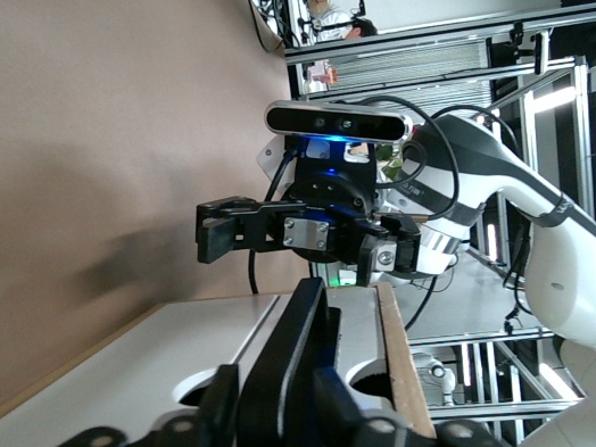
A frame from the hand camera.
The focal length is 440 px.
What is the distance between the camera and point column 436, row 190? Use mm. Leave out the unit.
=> 484
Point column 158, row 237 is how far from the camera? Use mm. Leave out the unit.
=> 419
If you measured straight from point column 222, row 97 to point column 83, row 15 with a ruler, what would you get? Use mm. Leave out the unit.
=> 344
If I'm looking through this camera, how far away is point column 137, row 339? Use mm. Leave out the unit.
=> 301
